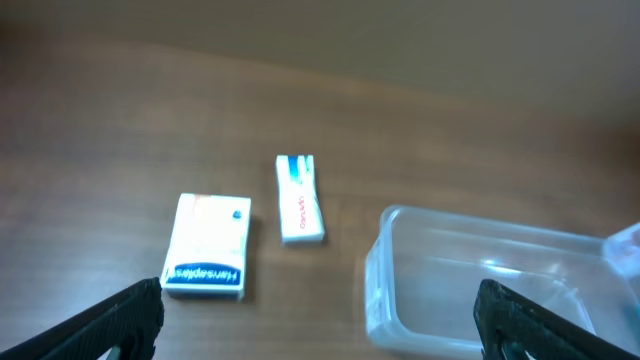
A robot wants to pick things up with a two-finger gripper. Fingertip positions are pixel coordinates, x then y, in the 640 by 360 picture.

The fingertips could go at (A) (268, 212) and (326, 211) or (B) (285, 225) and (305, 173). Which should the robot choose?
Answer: A

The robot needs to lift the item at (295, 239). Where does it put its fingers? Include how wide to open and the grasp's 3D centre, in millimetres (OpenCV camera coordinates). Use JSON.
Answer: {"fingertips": [[270, 201], [321, 199]], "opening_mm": 68, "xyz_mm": [-31, 27, 429]}

